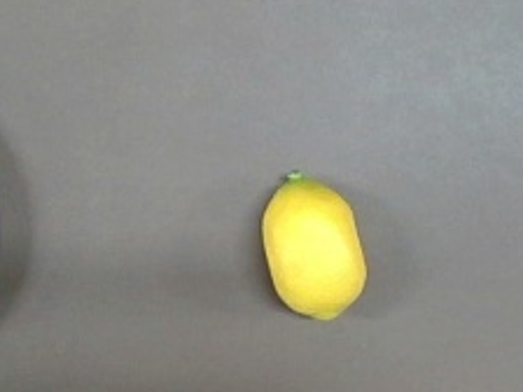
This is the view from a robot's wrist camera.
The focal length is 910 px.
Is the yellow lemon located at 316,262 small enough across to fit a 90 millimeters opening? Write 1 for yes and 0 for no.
1
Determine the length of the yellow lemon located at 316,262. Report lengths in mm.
I'd guess 94 millimeters.
